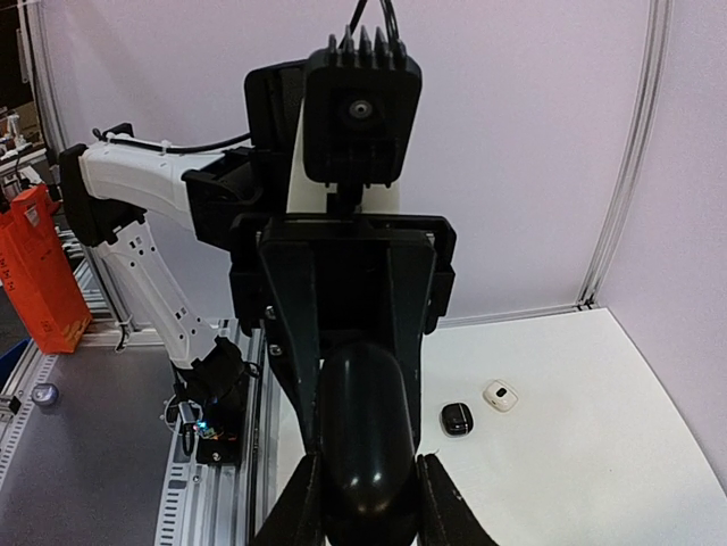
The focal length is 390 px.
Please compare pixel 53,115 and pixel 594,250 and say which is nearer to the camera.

pixel 53,115

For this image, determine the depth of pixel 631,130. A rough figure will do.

around 59 centimeters

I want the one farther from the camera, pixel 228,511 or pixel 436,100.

pixel 436,100

